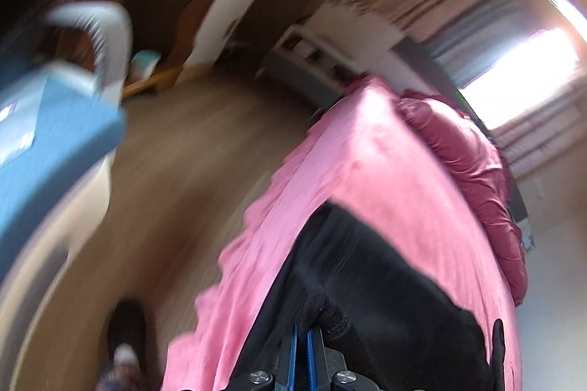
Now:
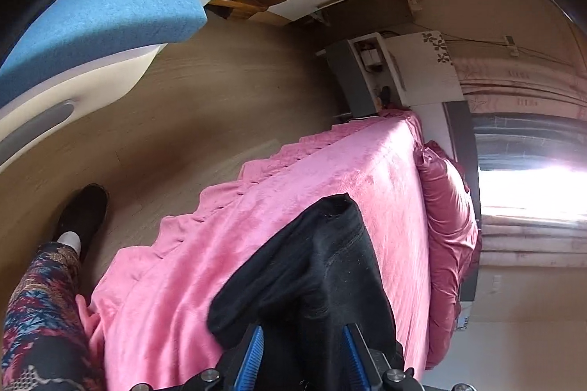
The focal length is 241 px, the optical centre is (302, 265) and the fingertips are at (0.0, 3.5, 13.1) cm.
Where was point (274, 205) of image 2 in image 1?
[274, 245]
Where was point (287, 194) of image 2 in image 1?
[282, 228]
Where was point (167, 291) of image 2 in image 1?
[203, 376]
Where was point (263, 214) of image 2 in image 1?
[266, 261]
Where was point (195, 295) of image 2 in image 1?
[223, 372]
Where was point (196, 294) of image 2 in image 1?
[224, 371]
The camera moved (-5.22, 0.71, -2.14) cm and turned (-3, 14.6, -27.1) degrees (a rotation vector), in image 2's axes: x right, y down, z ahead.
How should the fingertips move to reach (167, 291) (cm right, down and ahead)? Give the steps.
Same point in image 1: (203, 376)
Lens distortion: too large to triangulate
Estimated depth ≈ 18.8 cm
Right of the camera ≈ -12.0 cm
Down from the camera ≈ 2.3 cm
From the fingertips = (right, down, depth) - fingertips = (-12.0, 2.3, 18.8) - (0.0, 3.5, 13.1) = (-12.0, -1.2, 5.7) cm
Between the fingers? no
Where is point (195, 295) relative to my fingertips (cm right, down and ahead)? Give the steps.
Same point in image 1: (223, 372)
Lens distortion: too large to triangulate
Estimated depth ≈ 18.6 cm
Right of the camera ≈ -9.0 cm
Down from the camera ≈ 2.5 cm
From the fingertips = (right, down, depth) - fingertips = (-9.0, 2.5, 18.6) - (0.0, 3.5, 13.1) = (-9.0, -1.0, 5.5) cm
Between the fingers? no
